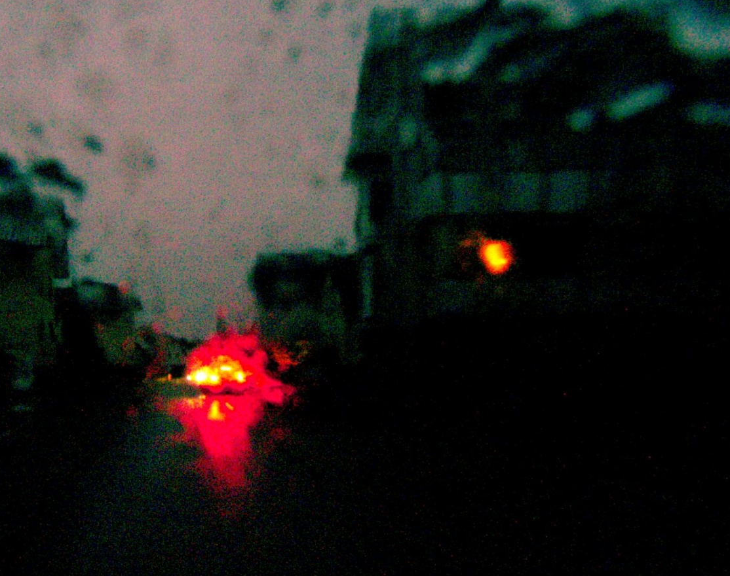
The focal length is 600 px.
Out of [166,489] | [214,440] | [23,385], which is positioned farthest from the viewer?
[23,385]

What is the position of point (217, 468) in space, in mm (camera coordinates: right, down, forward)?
(-2213, 2726, 8672)

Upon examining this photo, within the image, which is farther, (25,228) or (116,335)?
(116,335)

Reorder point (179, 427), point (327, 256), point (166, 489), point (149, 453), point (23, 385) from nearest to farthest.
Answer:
point (166, 489), point (149, 453), point (179, 427), point (23, 385), point (327, 256)

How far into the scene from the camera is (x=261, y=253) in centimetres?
4805

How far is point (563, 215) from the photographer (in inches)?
744

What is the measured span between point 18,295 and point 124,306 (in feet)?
95.3

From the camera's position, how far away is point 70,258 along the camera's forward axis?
31.1 metres

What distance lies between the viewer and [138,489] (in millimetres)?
7071

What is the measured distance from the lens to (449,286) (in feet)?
57.0

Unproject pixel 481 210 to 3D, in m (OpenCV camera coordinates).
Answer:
(2.94, -2.05, 18.38)

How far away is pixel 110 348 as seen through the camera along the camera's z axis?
1934 inches

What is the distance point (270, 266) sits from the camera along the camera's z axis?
1839 inches

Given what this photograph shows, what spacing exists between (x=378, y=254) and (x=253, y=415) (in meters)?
8.11

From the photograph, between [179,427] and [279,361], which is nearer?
[179,427]

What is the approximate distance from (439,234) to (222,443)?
385 inches

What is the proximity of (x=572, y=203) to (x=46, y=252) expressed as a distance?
68.8 feet

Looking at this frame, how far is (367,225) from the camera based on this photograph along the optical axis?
24048 millimetres

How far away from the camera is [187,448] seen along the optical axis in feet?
34.1

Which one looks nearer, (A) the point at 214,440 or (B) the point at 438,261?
(A) the point at 214,440

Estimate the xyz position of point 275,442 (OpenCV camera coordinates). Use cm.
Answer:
(-178, 307, 1172)

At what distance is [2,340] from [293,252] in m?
29.1

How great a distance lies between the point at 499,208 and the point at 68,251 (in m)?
23.1
